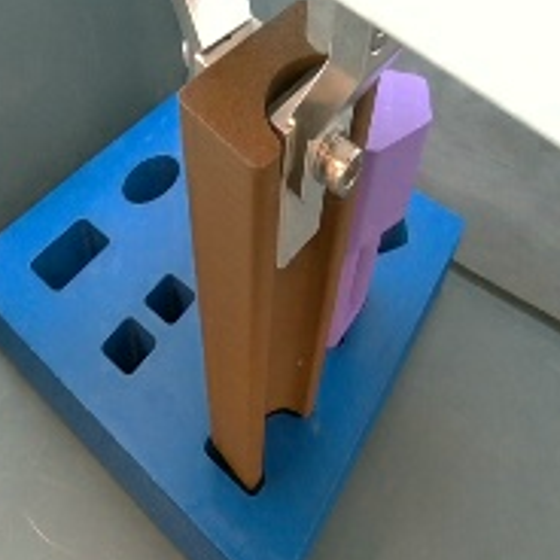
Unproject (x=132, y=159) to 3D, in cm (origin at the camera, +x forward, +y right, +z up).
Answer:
(33.2, -10.5, 6.4)

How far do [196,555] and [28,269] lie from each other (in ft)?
0.519

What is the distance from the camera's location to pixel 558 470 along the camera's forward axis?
0.297 meters

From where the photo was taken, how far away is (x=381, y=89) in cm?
21.0

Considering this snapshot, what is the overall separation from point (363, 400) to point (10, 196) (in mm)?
259

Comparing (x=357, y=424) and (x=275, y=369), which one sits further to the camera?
(x=357, y=424)

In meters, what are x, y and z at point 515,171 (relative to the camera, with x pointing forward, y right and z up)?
(0.359, 0.170, 0.058)

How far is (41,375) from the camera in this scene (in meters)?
0.257

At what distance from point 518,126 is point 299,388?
0.809ft

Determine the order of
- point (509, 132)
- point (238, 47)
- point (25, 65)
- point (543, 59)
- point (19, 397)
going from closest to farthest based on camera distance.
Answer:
point (543, 59)
point (238, 47)
point (19, 397)
point (25, 65)
point (509, 132)

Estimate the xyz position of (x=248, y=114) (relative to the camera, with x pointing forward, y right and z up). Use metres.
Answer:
(0.110, -0.007, 0.029)

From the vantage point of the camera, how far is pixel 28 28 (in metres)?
0.308

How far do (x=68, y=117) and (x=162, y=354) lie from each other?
0.185 meters

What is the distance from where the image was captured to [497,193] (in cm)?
36.3

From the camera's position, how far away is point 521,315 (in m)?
0.362

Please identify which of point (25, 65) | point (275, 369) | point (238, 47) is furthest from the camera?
point (25, 65)

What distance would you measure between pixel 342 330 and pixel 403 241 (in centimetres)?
9.1

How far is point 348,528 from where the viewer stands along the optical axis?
264 millimetres

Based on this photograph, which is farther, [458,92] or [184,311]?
[458,92]

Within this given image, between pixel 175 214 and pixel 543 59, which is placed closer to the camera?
pixel 543 59

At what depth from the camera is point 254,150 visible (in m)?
0.105

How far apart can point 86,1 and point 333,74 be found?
303 mm

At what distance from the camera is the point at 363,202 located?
201 mm
